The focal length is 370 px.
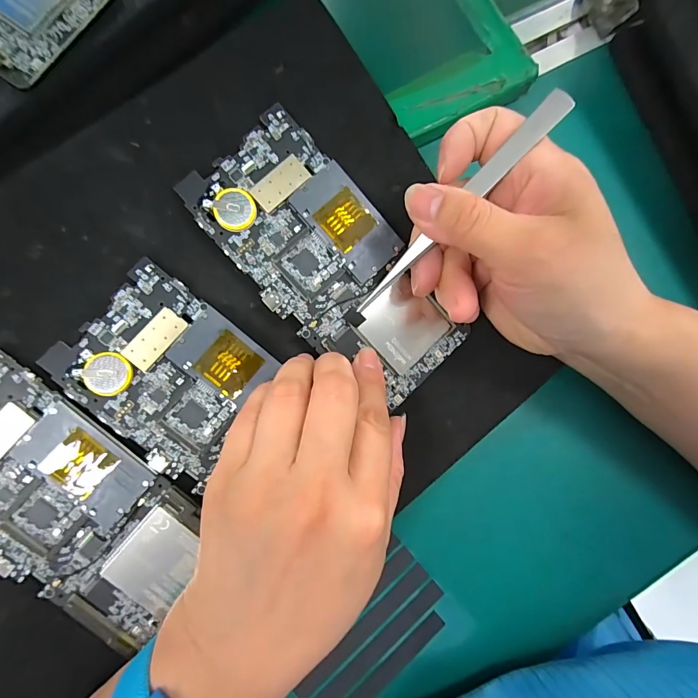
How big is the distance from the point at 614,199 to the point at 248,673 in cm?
31.9

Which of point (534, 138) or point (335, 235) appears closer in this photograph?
point (534, 138)

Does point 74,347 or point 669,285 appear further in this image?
point 669,285

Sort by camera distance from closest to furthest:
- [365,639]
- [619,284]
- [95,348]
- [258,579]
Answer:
1. [258,579]
2. [619,284]
3. [95,348]
4. [365,639]

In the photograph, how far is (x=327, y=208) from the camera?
192 mm

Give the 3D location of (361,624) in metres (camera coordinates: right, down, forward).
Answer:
(0.007, 0.148, 0.202)

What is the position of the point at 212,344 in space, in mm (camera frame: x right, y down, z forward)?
(-67, -2, 184)

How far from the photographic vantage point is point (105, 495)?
0.177 m

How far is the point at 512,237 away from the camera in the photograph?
0.488ft

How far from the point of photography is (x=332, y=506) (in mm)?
134

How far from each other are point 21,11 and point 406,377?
25.2 cm

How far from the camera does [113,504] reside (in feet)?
0.579

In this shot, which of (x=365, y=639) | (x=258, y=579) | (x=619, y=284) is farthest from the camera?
(x=365, y=639)

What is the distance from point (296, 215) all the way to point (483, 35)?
168 millimetres

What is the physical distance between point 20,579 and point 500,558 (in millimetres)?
247

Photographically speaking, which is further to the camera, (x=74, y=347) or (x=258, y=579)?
(x=74, y=347)

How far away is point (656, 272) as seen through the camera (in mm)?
246

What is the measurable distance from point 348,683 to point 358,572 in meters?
0.111

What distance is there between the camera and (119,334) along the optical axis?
0.180 m

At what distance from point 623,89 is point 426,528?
316mm

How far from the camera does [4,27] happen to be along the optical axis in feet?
0.561

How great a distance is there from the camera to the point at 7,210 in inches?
6.84

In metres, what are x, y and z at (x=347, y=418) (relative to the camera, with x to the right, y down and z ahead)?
(-0.001, 0.027, 0.145)
